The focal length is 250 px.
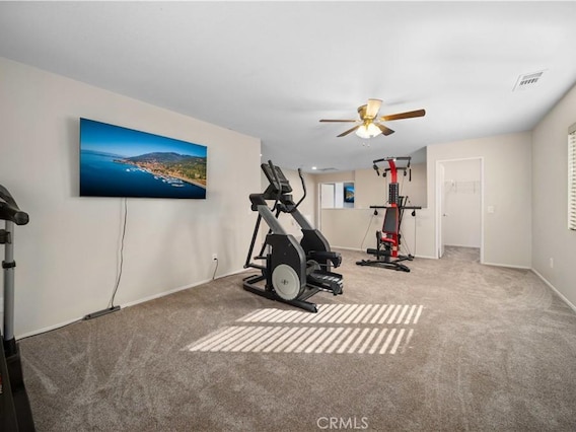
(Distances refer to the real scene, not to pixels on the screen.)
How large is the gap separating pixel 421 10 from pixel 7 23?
2.77 m

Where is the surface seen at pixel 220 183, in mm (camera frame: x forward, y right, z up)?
(3957, -1041, 517)

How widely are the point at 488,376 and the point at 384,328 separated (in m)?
0.82

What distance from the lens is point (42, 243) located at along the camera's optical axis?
2357mm

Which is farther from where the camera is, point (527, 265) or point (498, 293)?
point (527, 265)

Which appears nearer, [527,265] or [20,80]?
[20,80]

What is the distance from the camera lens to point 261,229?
251 inches

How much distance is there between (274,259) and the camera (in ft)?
9.78

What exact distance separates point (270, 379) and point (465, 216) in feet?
24.0

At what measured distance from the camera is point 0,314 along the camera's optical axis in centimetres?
220

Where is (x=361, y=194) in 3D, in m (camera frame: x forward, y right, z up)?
(8.13, 2.45, 0.73)

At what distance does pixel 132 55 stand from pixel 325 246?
2.79 meters

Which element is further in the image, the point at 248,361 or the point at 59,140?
the point at 59,140

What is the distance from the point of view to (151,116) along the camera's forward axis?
3.14m

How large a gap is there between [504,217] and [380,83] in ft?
12.2

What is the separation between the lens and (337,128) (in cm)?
392

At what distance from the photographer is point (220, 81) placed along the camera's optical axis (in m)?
2.53

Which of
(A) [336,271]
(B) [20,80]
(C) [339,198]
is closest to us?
(B) [20,80]

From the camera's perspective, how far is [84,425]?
52.8 inches

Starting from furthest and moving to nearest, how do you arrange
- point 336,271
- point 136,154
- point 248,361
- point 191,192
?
point 336,271
point 191,192
point 136,154
point 248,361

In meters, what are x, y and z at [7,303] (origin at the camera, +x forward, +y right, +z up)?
(1.65, -1.74, -0.55)

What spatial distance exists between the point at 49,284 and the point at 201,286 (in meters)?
1.56

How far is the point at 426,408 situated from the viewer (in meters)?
1.35
